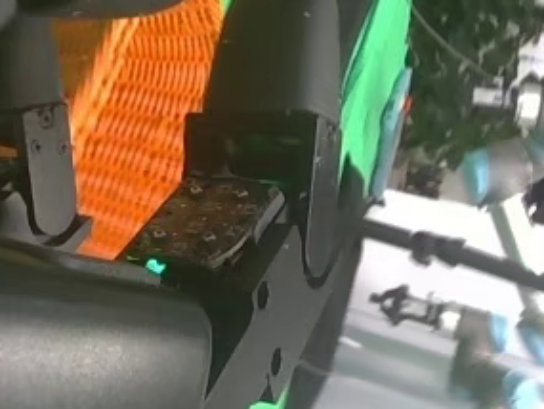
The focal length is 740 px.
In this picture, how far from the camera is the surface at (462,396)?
151.5 cm.
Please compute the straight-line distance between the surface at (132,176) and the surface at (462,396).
117.3 cm.
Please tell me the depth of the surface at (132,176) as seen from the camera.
51.3 cm.
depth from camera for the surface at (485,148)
172.1 cm.
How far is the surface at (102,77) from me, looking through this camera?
34.2 cm.
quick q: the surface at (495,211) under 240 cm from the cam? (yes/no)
Yes.
